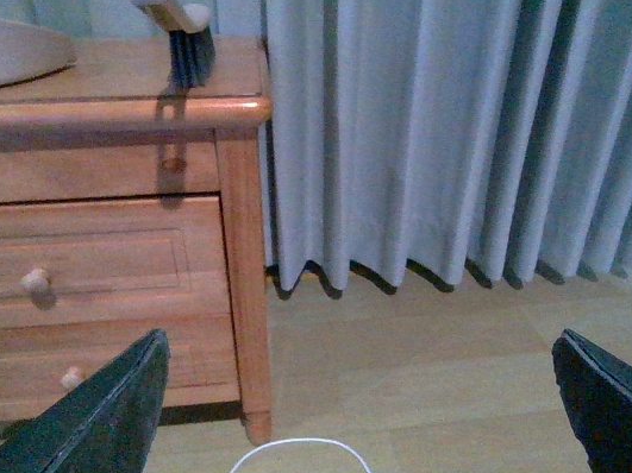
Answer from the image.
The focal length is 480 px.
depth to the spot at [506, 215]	90.3 cm
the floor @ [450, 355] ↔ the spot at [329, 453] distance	30.7 cm
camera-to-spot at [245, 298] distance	53.2 cm
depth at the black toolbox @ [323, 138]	not found
